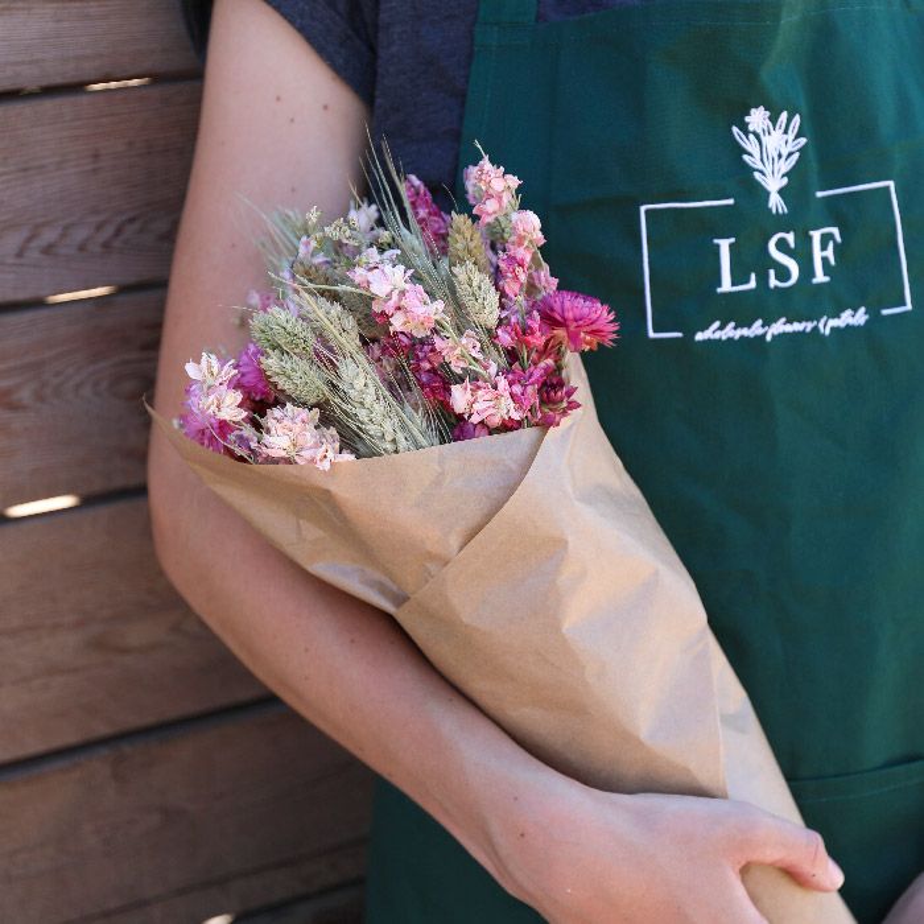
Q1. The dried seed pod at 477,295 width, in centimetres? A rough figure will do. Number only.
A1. 2

